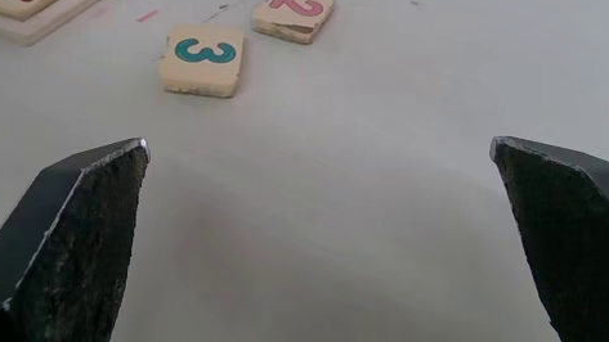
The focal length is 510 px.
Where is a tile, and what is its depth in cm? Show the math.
Pixel: (201, 61)
Edges: (163, 55), (240, 64)
Size in the image = sqrt((240 - 163)**2 + (64 - 55)**2) = 78 px
True size ~ 2.6 cm
Distance = focal length * true size / size in the image = 510 * 2.6 / 78 = 17.0 cm
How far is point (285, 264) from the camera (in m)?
0.118
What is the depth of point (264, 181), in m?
0.137
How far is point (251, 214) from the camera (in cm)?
12.9
